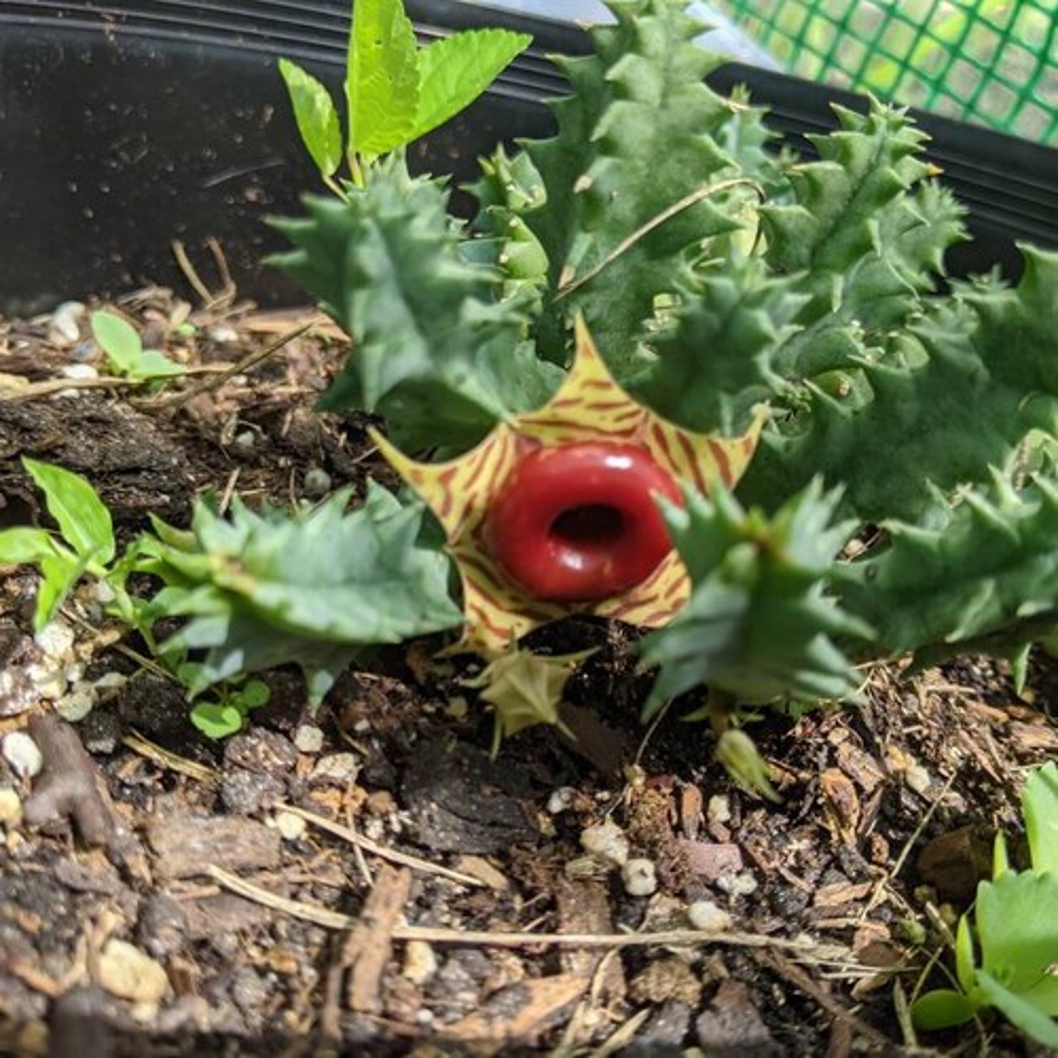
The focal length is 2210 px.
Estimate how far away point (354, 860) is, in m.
0.248
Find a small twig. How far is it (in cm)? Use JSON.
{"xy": [515, 938], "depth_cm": 24.2}
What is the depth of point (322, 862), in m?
0.247
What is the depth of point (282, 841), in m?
0.248
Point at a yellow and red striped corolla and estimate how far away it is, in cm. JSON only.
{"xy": [572, 506], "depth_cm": 23.3}
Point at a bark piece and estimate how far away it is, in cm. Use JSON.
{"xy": [375, 938], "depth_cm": 23.7}
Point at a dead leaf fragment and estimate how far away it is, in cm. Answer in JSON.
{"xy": [519, 1010], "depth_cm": 23.5}
